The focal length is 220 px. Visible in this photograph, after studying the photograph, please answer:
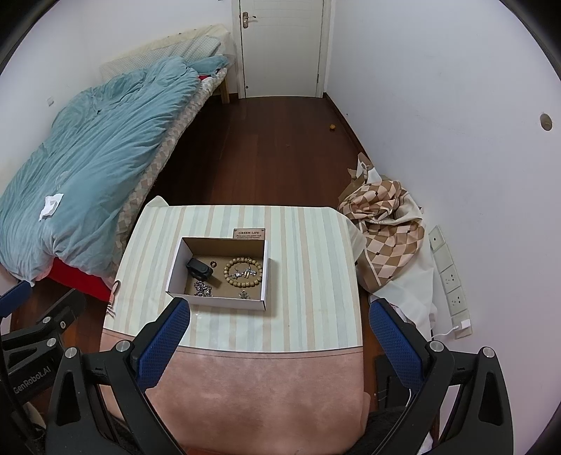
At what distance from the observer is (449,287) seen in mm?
602

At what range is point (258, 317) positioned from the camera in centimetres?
39.4

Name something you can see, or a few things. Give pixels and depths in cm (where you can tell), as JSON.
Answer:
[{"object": "hair clip", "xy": [113, 298], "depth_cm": 39.5}, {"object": "white cardboard box", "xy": [217, 302], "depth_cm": 36.7}, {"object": "black case", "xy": [200, 270], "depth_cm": 38.8}, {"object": "striped table", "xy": [309, 280], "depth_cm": 43.7}, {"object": "silver chain", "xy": [203, 289]}, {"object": "small wooden sign", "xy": [249, 232], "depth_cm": 50.0}]

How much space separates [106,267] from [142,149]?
1.354 feet

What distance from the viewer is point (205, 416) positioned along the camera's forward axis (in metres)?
0.278

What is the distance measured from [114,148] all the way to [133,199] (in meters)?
0.199

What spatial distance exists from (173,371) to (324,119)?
2.039 meters

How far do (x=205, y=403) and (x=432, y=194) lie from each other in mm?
984

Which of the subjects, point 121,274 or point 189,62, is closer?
point 121,274

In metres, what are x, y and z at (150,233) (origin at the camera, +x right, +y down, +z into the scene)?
(-0.336, -0.010, 0.497)

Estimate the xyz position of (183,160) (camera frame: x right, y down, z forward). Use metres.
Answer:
(-0.688, -0.558, 1.378)

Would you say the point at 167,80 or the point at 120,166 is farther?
the point at 167,80

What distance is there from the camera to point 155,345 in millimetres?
70

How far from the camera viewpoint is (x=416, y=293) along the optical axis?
0.659 metres

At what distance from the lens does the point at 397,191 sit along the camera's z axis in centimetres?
80.8

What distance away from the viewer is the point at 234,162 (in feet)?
4.407

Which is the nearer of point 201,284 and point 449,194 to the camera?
point 201,284

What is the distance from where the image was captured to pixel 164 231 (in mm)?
503
